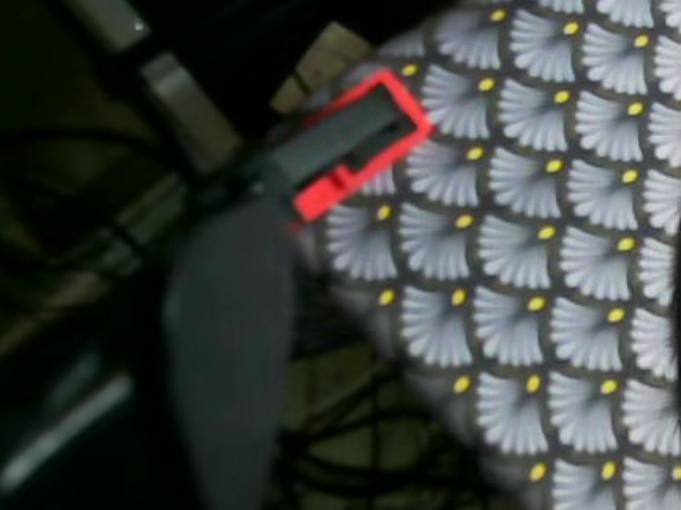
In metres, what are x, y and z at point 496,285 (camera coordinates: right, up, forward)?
(0.056, -0.011, 0.301)

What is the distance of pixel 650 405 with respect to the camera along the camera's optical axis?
11.44 inches

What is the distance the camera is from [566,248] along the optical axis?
0.304m

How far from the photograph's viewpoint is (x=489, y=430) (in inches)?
11.38

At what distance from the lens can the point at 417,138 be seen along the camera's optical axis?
309 millimetres

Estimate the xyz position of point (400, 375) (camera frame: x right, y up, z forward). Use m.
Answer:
(0.022, -0.042, 0.297)

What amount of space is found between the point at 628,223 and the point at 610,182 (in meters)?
0.017

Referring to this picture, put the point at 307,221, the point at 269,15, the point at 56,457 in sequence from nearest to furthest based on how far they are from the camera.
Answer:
the point at 56,457 → the point at 307,221 → the point at 269,15

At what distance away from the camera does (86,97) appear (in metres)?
1.191

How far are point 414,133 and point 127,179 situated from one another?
899 mm

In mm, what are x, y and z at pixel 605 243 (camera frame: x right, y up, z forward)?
(98, 4, 304)

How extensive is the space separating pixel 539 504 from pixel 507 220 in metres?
0.101

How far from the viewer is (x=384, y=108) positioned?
303 mm

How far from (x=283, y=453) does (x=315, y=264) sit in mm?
794

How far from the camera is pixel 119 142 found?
1170 mm

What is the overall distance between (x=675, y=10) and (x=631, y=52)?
0.027 m

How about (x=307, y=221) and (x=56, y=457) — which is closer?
(x=56, y=457)

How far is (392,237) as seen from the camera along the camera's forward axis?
1.001 ft

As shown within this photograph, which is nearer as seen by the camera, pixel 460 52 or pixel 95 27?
pixel 460 52

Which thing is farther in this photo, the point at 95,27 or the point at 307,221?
the point at 95,27

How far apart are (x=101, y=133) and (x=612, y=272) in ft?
3.178

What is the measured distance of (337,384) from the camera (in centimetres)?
107.2

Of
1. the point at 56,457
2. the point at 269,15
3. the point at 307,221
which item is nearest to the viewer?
the point at 56,457
